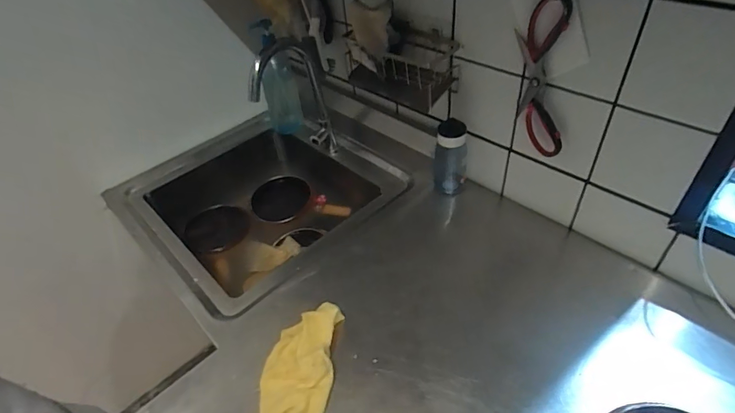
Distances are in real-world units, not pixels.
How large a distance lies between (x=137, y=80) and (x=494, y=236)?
1092 millimetres

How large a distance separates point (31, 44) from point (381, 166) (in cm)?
104.8

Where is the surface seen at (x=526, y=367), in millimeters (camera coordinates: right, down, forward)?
(233, 236, 611)

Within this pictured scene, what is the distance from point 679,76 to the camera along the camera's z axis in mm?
547

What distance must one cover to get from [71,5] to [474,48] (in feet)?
3.411

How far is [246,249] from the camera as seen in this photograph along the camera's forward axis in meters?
1.034

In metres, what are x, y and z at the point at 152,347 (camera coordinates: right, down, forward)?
(-0.591, 0.388, 1.148)

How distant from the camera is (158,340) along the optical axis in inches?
45.29

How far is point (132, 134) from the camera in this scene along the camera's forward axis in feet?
4.219

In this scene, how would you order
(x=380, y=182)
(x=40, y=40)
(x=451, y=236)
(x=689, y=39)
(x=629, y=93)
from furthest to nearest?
(x=40, y=40), (x=380, y=182), (x=451, y=236), (x=629, y=93), (x=689, y=39)

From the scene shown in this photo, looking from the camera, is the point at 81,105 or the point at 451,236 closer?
the point at 451,236

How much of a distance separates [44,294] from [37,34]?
0.710 metres

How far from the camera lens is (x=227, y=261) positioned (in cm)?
102.5

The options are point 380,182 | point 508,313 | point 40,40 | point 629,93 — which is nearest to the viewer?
point 629,93

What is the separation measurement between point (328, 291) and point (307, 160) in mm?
565

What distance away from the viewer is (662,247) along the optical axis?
69.0 cm

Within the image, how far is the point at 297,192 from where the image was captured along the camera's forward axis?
3.857 feet

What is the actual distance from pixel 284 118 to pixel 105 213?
1.775 ft

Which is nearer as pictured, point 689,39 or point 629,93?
point 689,39

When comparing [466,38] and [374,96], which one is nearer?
[466,38]

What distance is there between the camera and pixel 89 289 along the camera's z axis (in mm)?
1103

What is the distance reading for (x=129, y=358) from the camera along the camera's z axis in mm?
1128

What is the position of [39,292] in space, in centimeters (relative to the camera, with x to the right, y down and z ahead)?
(-84.3, 22.0, 106.9)
